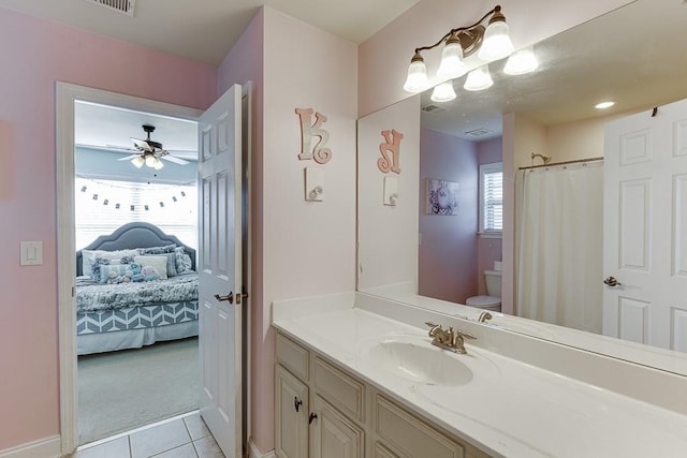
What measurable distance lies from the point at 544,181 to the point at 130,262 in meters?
4.87

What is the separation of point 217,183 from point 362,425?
1.48 meters

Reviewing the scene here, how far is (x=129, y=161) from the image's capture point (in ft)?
16.5

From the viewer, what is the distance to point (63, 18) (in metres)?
1.80

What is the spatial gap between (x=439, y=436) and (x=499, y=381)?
0.32 metres

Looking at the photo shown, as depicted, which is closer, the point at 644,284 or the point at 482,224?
the point at 644,284

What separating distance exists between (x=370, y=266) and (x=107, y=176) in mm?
4680

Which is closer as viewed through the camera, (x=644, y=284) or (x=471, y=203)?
(x=644, y=284)

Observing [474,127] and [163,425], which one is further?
[163,425]

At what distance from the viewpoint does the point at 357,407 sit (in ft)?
3.89

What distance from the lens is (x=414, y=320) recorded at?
1665mm

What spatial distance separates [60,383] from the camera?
6.20ft

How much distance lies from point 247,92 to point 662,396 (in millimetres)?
2074

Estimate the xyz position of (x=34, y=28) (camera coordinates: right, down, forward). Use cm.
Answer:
(-167, -108, 179)

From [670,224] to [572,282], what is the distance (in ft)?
1.13

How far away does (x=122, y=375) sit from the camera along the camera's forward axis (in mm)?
2900

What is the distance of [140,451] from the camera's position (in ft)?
6.35

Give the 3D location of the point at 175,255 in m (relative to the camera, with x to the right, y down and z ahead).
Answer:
(-2.48, 0.40, 4.89)

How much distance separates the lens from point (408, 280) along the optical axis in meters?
1.85

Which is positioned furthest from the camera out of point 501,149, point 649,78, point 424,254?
point 424,254

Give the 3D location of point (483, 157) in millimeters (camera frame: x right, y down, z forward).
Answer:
(634, -326, 1502)

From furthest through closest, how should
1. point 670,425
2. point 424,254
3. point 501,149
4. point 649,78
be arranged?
point 424,254, point 501,149, point 649,78, point 670,425

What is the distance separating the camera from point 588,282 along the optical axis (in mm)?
1182
